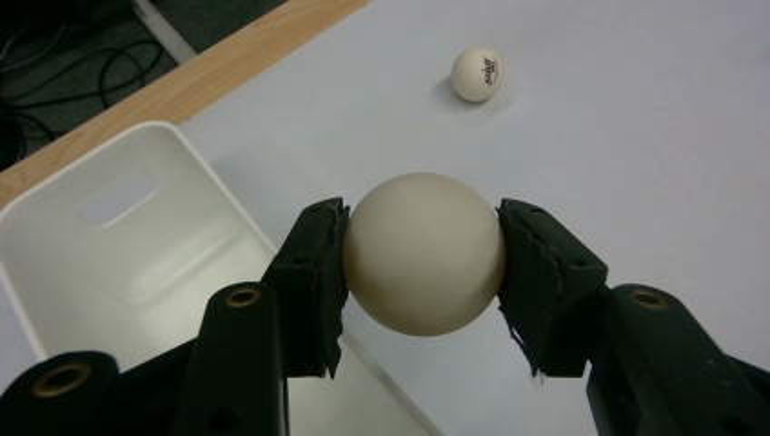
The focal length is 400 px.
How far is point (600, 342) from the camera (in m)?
0.074
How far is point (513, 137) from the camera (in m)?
0.298
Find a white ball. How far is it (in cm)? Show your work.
Location: (476, 77)
Edges: (451, 74), (503, 74)
Apparent size = 503 − 451 = 52 px
Physical size ≈ 3.9 cm
Distance = focal length × physical size ÷ apparent size = 400 × 3.9 ÷ 52 = 30.0 cm
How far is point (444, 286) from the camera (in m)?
0.084
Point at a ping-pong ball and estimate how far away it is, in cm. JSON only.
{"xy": [424, 247], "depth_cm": 8.6}
